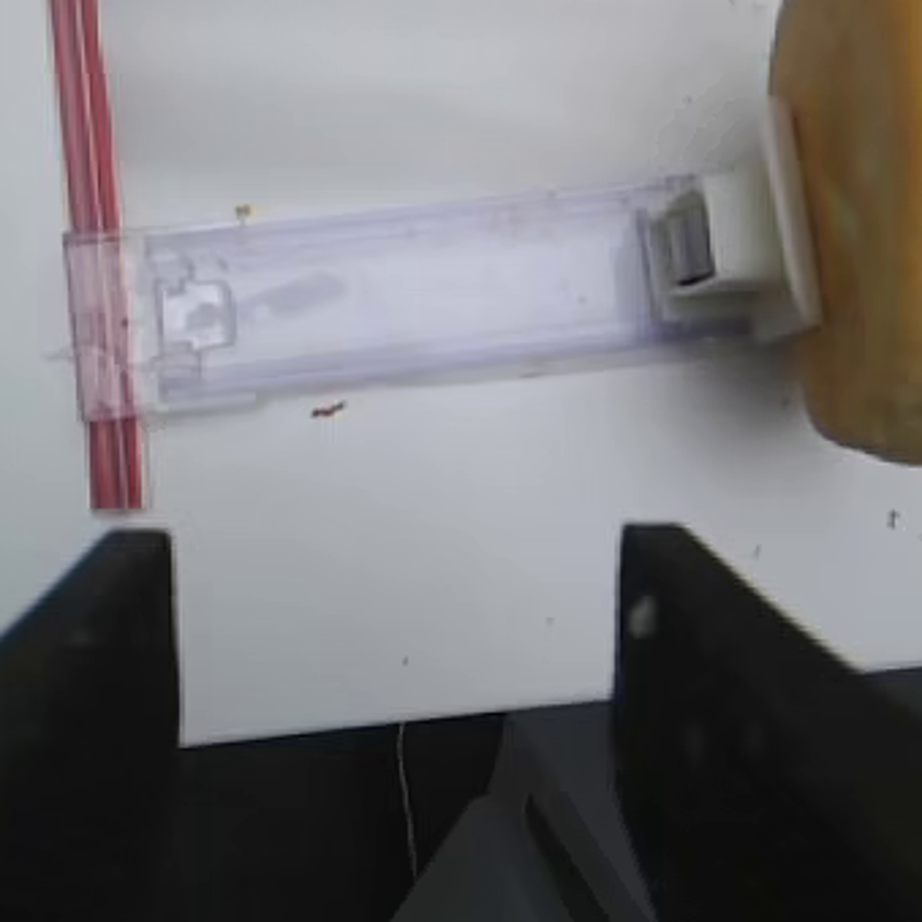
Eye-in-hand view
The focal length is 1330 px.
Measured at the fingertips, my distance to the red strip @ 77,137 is 187 millimeters.
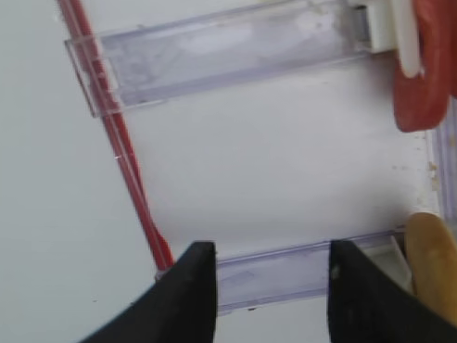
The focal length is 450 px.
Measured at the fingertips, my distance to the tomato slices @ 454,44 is 118 millimeters.
